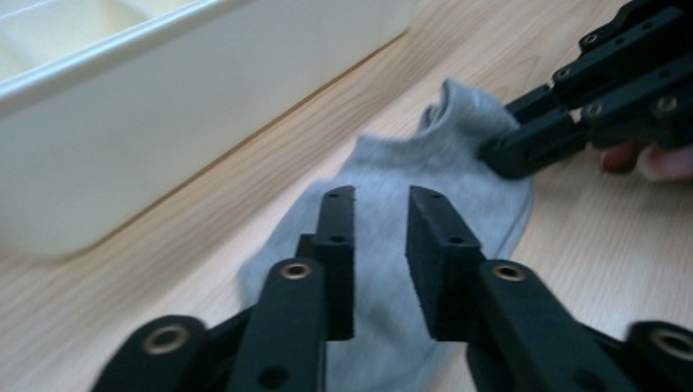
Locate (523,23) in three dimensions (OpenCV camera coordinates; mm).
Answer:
(139, -136, 277)

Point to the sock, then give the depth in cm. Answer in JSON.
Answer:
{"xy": [425, 164], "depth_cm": 17.3}

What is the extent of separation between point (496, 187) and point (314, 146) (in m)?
0.096

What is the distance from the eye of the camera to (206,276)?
150mm

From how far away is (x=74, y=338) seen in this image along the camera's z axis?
134 mm

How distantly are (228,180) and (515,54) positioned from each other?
0.214 metres

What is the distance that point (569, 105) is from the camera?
17.2 centimetres

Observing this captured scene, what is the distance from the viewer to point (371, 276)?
128mm

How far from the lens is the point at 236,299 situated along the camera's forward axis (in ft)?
0.469

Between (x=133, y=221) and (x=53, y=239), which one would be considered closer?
(x=53, y=239)

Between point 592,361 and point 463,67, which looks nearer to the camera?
point 592,361

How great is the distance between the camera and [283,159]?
190 mm

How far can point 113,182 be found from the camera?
144mm

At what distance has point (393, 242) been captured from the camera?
14.5 centimetres

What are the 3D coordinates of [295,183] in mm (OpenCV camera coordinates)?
(-26, -6, 180)

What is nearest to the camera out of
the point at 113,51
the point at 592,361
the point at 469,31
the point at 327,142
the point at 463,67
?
the point at 592,361

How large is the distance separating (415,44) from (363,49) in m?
0.050
